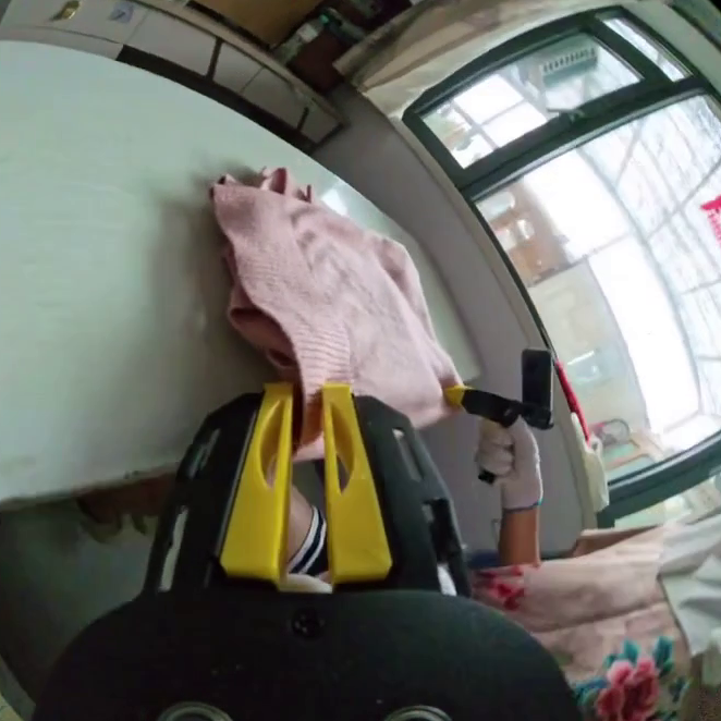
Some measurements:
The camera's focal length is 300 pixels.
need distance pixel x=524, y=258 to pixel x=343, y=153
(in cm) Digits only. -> 78.3
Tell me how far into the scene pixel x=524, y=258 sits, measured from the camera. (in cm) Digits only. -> 106.7
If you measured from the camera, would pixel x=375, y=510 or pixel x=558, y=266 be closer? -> pixel x=375, y=510
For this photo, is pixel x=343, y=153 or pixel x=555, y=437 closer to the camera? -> pixel x=555, y=437
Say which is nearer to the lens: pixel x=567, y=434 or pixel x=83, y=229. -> pixel x=83, y=229
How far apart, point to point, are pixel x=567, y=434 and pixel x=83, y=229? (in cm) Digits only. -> 100.7
